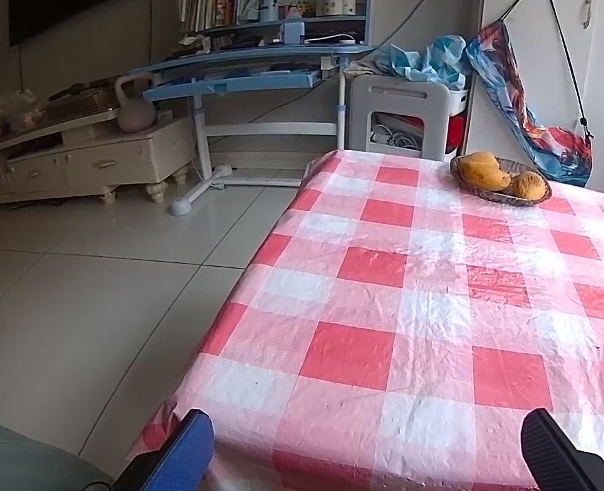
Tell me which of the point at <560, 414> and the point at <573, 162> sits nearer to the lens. The point at <560, 414> is closest.
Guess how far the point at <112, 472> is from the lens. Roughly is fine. It's roughly 563 mm from the lens.
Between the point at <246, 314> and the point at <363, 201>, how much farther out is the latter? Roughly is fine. Roughly 162 mm farther from the camera.
